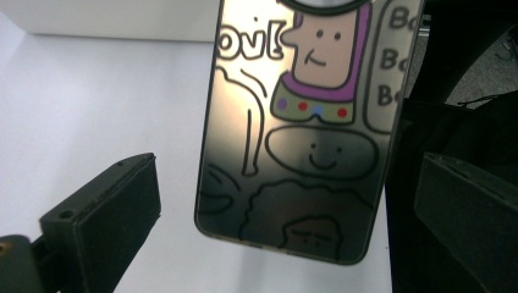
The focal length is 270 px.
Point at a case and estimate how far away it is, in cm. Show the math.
Position in the image: (306, 122)
Edge pixels: (208, 103), (393, 134)
Size in pixels = √((393 − 208)² + (134 − 103)²) = 188 px
Physical size ≈ 7.7 cm
Depth = focal length × physical size ÷ size in pixels = 270 × 7.7 ÷ 188 = 11.1 cm
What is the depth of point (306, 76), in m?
0.107
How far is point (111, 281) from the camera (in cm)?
6.5
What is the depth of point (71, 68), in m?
0.262
